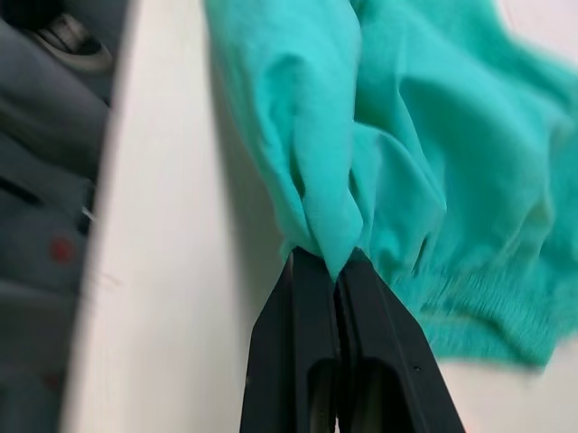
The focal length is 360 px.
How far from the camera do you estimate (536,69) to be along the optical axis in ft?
0.544

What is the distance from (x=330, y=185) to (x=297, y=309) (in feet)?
0.094

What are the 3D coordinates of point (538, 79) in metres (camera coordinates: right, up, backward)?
(0.119, 0.064, -0.164)

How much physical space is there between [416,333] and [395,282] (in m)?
0.054

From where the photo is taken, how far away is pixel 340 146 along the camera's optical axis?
0.281 ft

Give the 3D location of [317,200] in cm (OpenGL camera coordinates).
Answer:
(0.7, 0.3, -7.8)

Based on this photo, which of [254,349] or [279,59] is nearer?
[254,349]

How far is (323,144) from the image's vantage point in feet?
0.275

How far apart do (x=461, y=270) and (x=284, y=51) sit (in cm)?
9.6

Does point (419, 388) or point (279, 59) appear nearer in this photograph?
point (419, 388)

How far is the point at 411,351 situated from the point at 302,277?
24 millimetres

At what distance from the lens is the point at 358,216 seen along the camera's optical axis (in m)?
0.081

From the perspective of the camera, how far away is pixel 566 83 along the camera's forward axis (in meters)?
0.163

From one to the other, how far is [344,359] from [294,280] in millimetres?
17

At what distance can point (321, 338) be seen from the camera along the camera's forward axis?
0.063 m

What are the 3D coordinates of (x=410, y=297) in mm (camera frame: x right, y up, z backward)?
(43, -28, -122)

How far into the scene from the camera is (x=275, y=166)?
0.280 feet

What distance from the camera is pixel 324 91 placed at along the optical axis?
0.091m

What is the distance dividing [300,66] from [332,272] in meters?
0.054

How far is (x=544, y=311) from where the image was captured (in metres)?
0.139

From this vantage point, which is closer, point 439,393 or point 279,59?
point 439,393
